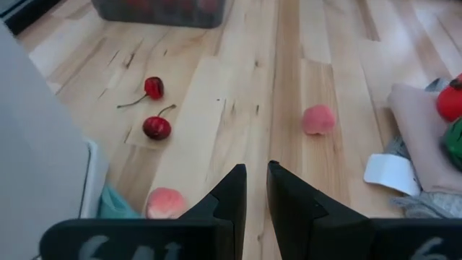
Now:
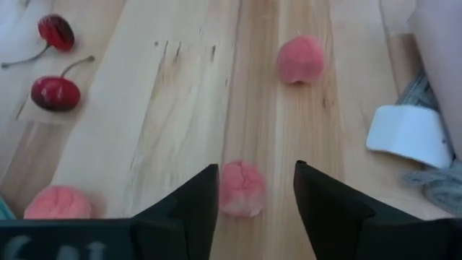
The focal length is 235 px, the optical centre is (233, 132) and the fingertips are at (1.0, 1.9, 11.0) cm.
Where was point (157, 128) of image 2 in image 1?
[222, 157]
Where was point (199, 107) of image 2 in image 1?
[250, 145]
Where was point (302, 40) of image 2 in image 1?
[321, 107]
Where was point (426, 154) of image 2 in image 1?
[404, 187]
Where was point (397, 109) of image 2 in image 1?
[383, 156]
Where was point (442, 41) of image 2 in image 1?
[409, 115]
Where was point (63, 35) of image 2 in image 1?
[160, 90]
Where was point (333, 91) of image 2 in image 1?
[339, 141]
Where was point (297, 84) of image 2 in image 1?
[315, 135]
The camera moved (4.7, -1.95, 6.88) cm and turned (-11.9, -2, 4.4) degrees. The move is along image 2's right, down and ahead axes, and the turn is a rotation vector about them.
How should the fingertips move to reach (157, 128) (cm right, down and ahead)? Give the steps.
Same point in image 1: (222, 157)
Lens distortion: small
Without the rotation = (222, 157) rotated by (11.9, 2, -4.4) degrees = (230, 109)
Shift in x = 230 - 157 = 73 px
Pixels from centre = 230 - 233 = -3 px
Depth = (focal length × move right - pixels from centre × move ahead) / shift = (235 × 4.7 - (-3) × 6.88) / 73 = (1104.5 - (-20.64)) / 73 = 1125.14 / 73 = 15.4 cm
Right of the camera = (x - centre x) × depth / focal length = (157 - 233) × 15.4 / 235 = -5.0 cm
Down from the camera = (y - centre y) × depth / focal length = (128 - 132) × 15.4 / 235 = -0.3 cm
From the fingertips = (right, down, depth) - fingertips = (-5.0, -0.3, 15.4) - (1.0, 1.9, 11.0) = (-6.0, -2.2, 4.4) cm
If I closed now, would that point be between the fingertips? no
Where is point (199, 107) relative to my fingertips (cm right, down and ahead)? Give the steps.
Same point in image 1: (250, 145)
Lens distortion: small
Without the rotation = (250, 145) rotated by (11.9, 2, -4.4) degrees = (258, 94)
Shift in x = 258 - 199 = 59 px
Pixels from centre = 258 - 233 = 25 px
Depth = (focal length × move right - pixels from centre × move ahead) / shift = (235 × 4.7 - 25 × 6.88) / 59 = (1104.5 - 172) / 59 = 932.5 / 59 = 15.8 cm
Right of the camera = (x - centre x) × depth / focal length = (199 - 233) × 15.8 / 235 = -2.3 cm
Down from the camera = (y - centre y) × depth / focal length = (107 - 132) × 15.8 / 235 = -1.7 cm
From the fingertips = (right, down, depth) - fingertips = (-2.3, -1.7, 15.8) - (1.0, 1.9, 11.0) = (-3.3, -3.6, 4.8) cm
If I closed now, would that point be between the fingertips? no
